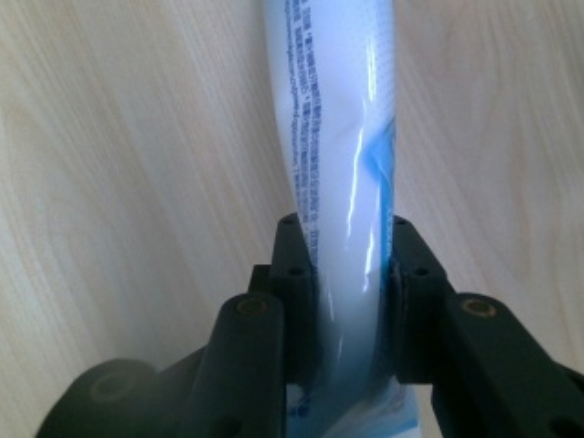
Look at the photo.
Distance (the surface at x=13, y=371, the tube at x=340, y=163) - 16.2 cm.
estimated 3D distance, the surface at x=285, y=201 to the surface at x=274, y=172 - 1.3 cm.
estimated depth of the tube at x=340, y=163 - 8.3 cm.
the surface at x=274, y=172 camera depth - 16.2 cm.
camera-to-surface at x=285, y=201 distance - 16.3 cm.
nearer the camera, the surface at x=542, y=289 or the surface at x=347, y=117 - The surface at x=347, y=117.
